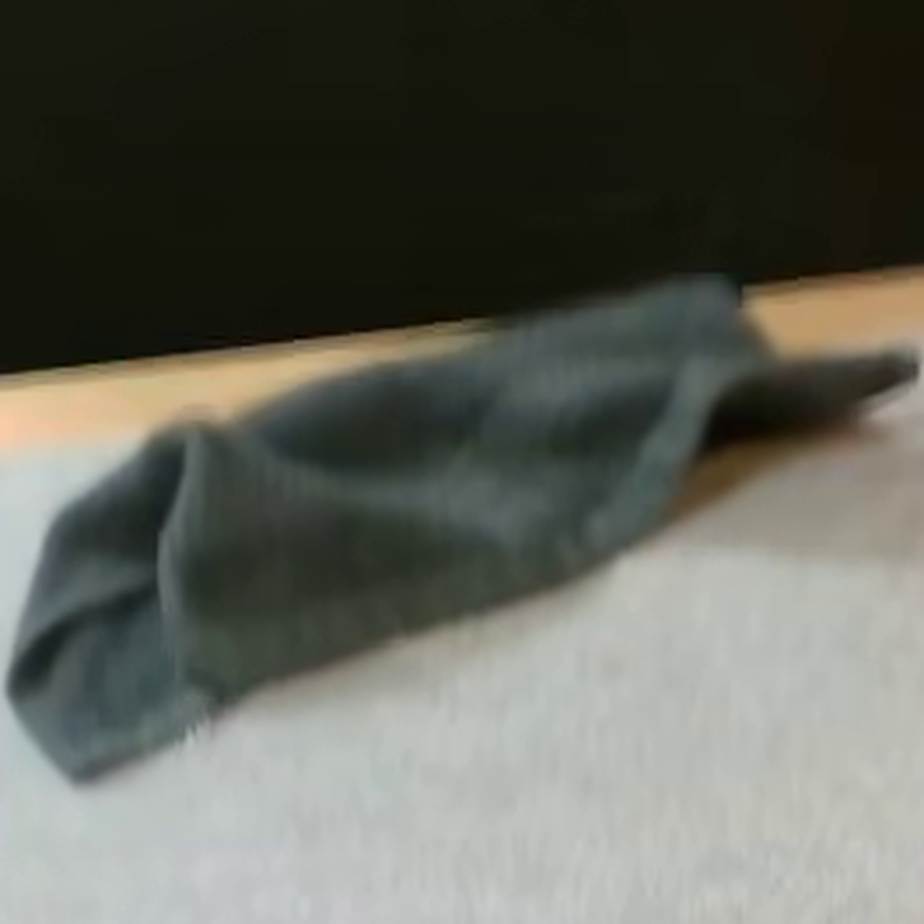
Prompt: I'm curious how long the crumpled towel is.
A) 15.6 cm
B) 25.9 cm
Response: B) 25.9 cm

